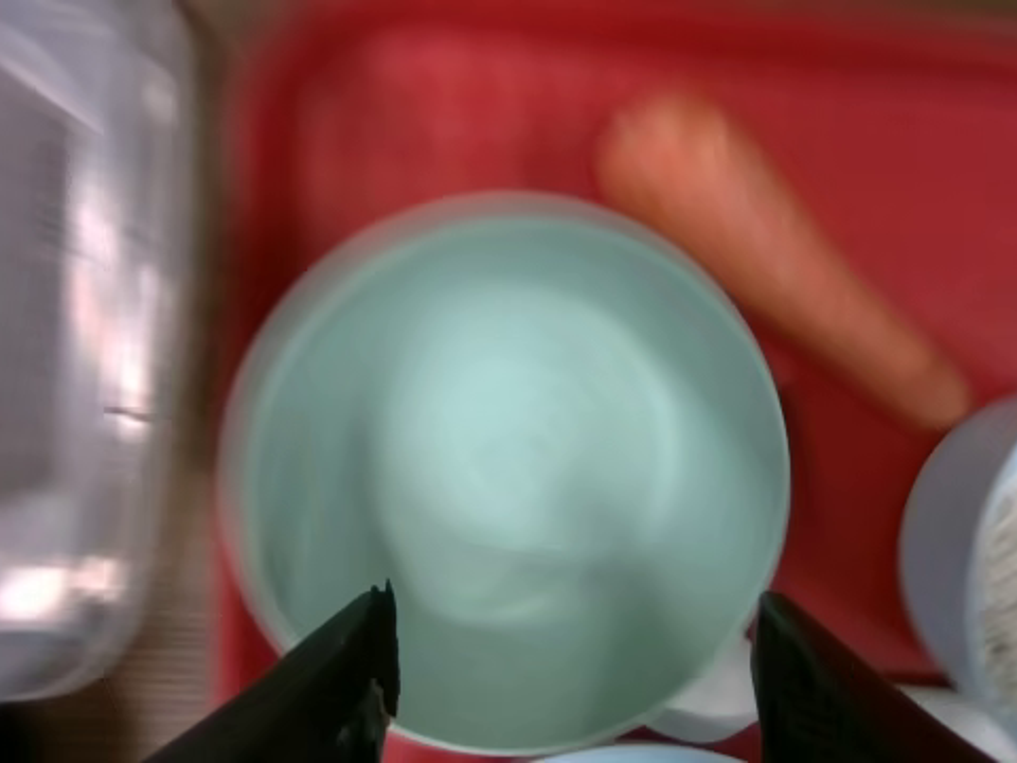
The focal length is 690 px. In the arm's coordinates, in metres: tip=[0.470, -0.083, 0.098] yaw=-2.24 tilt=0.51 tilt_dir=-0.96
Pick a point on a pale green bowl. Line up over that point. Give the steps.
Pale green bowl: at (505, 437)
Going straight down, the gripper lands at: (521, 513)
Error right in the picture ≈ -0.005 m
Error up in the picture ≈ 0.022 m
Picture right, in the arm's axes = (cos(yaw), sin(yaw)) = (cos(-2.24), sin(-2.24)) = (-0.620, -0.784)
Picture up, in the arm's axes = (-sin(yaw), cos(yaw)) = (0.784, -0.620)
Move = error right · picture right + error up · picture up = -0.005 · (-0.620, -0.784) + 0.022 · (0.784, -0.620) = (0.020, -0.010) m
New position = tip + move = (0.470, -0.083) + (0.020, -0.010) = (0.490, -0.093) m
Length of the move = √(0.020² + (-0.010)²) = 0.022 m
Lined up before moving (within 0.02 m)? 0.022 ≥ 0.02, so no
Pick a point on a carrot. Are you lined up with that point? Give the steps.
Carrot: at (689, 179)
Going straight down, the gripper lands at: (521, 513)
Error right in the picture ≈ 0.038 m
Error up in the picture ≈ 0.086 m
Picture right, in the arm's axes = (cos(yaw), sin(yaw)) = (cos(-2.24), sin(-2.24)) = (-0.620, -0.784)
Picture up, in the arm's axes = (-sin(yaw), cos(yaw)) = (0.784, -0.620)
Move = error right · picture right + error up · picture up = 0.038 · (-0.620, -0.784) + 0.086 · (0.784, -0.620) = (0.044, -0.083) m
New position = tip + move = (0.470, -0.083) + (0.044, -0.083) = (0.514, -0.166) m
Length of the move = √(0.044² + (-0.083)²) = 0.094 m
Lined up (within 0.02 m)? 0.094 ≥ 0.02, so no
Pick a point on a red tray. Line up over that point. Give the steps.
Red tray: at (1005, 157)
Going straight down, the gripper lands at: (521, 513)
Error right in the picture ≈ 0.155 m
Error up in the picture ≈ 0.111 m
Picture right, in the arm's axes = (cos(yaw), sin(yaw)) = (cos(-2.24), sin(-2.24)) = (-0.620, -0.784)
Picture up, in the arm's axes = (-sin(yaw), cos(yaw)) = (0.784, -0.620)
Move = error right · picture right + error up · picture up = 0.155 · (-0.620, -0.784) + 0.111 · (0.784, -0.620) = (-0.009, -0.190) m
New position = tip + move = (0.470, -0.083) + (-0.009, -0.190) = (0.461, -0.273) m
Length of the move = √((-0.009)² + (-0.190)²) = 0.190 m
Lined up before moving (within 0.02 m)? 0.190 ≥ 0.02, so no
